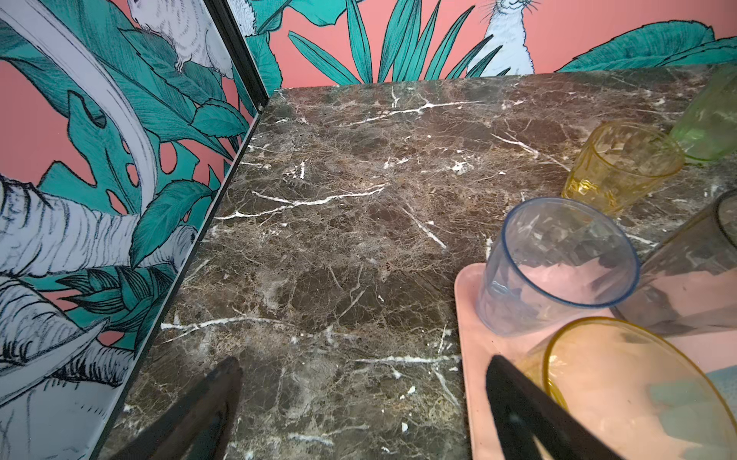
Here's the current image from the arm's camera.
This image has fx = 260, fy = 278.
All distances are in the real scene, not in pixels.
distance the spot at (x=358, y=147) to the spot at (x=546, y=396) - 44.2 cm
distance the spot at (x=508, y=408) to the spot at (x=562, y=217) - 17.9 cm
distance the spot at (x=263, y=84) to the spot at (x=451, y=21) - 42.6 cm
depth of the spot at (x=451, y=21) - 48.4 cm
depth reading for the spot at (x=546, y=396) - 7.2 cm
